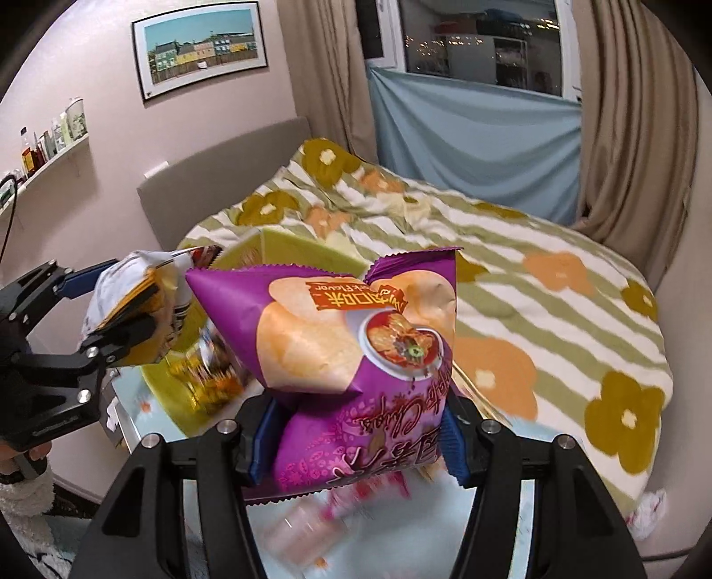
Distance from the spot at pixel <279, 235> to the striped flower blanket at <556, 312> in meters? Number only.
0.736

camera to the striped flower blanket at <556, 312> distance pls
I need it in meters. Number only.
0.623

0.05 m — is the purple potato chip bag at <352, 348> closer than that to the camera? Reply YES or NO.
NO

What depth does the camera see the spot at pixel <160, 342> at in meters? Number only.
0.168

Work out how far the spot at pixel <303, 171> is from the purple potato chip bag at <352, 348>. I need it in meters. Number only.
1.323

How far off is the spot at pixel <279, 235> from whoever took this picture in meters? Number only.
0.454

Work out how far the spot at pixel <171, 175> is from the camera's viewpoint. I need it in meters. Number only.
0.954

